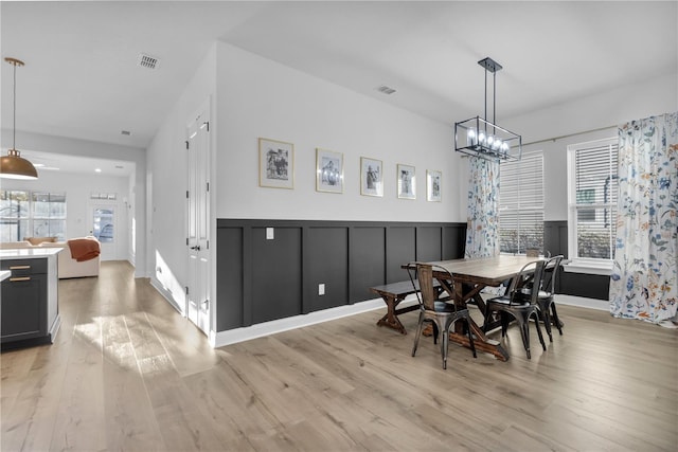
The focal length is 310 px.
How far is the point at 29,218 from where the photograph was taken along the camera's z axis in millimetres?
9250

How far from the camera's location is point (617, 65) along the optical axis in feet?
11.9

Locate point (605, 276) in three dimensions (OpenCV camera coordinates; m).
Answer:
(3.65, 0.70, 4.32)

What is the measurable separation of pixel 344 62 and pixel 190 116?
2.02 meters

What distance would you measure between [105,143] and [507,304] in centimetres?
800

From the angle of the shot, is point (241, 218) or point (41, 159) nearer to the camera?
point (241, 218)

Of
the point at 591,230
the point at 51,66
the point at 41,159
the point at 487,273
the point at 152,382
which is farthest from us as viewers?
the point at 41,159

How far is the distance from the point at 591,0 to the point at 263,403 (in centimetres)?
402

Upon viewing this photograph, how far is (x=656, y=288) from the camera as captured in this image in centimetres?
377

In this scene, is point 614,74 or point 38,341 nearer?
point 38,341

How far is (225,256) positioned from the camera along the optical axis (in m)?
3.18

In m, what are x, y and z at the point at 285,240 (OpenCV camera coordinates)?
(-0.61, 0.17, 3.60)

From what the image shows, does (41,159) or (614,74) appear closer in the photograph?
(614,74)

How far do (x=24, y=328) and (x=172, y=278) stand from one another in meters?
1.89

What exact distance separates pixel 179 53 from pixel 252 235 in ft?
6.82

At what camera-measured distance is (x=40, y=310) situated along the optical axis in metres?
2.99

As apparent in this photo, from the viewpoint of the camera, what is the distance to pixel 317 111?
389 cm

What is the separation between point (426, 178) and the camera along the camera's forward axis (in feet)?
17.5

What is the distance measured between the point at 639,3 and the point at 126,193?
508 inches

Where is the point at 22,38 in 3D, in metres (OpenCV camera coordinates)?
(-3.04, -1.80, 3.03)

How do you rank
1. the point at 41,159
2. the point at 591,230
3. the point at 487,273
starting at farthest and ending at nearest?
the point at 41,159 → the point at 591,230 → the point at 487,273

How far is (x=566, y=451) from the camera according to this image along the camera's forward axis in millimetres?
1611

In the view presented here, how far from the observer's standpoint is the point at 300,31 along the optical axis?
9.71 ft
